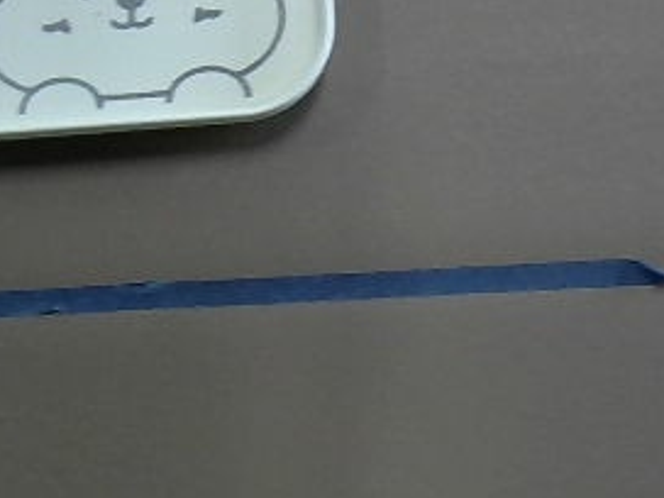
**What's the distance from my viewpoint to pixel (252, 220)? [cm] Format: JSON**
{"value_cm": 41.5}

**the camera and pixel (6, 259) less than 28 centimetres apart? Format: JSON**
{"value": false}

**Determine whether pixel (203, 242) is positioned at a distance of less than 24 centimetres from the camera. Format: JSON**
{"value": false}

**Guess how far pixel (191, 281) is from the lens. [cm] Format: JSON**
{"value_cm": 41.1}

**I'd like the distance from the camera to pixel (587, 155). [cm] Format: JSON**
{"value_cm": 41.6}

